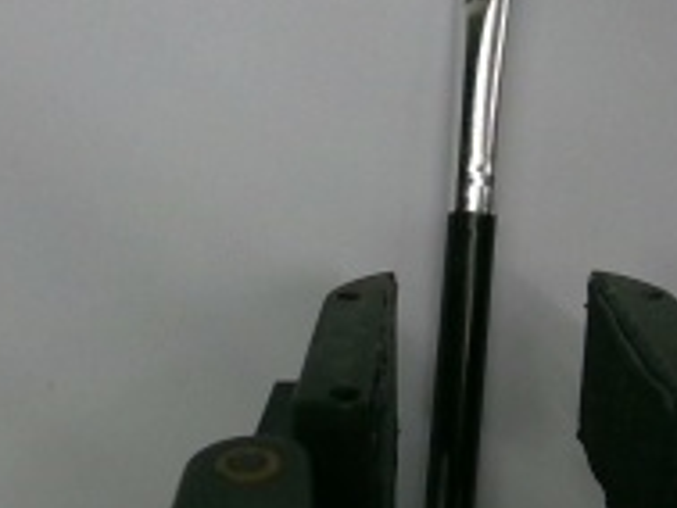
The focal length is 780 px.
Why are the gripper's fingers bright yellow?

They aren't yellow; they're black.

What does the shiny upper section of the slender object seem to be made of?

It seems to be made of silvery metal.

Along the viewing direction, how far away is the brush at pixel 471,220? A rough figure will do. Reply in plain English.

The depth is 12 centimeters.

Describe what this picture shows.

A slender tool with a black handle and a shiny silver section, likely a brush, lies on a plain grey surface between the two dark fingers of an open gripper.

